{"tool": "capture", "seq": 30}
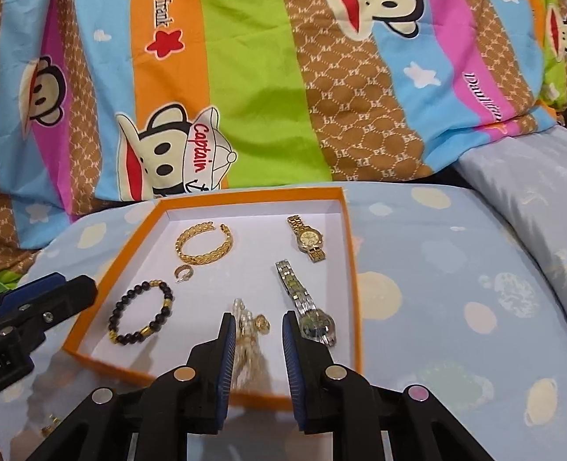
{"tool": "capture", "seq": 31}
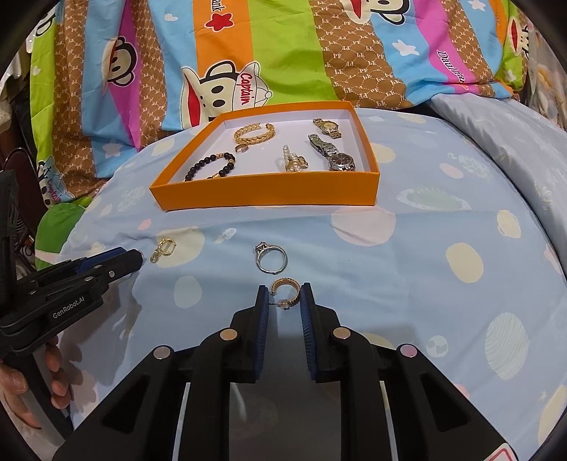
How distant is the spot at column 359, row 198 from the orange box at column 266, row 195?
73 mm
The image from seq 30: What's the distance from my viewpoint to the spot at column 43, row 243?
425 mm
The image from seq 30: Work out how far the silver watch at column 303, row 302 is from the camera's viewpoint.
186 mm
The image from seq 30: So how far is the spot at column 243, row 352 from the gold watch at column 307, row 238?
119 mm
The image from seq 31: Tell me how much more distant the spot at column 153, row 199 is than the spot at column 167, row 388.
181 mm
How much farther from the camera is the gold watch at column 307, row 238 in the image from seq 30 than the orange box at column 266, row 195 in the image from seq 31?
70 mm
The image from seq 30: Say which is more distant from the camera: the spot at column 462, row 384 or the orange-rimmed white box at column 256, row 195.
the orange-rimmed white box at column 256, row 195
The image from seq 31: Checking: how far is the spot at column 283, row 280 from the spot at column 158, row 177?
169 mm
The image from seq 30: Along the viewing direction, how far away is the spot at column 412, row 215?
268 mm
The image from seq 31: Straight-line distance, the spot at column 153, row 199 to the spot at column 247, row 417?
249 mm
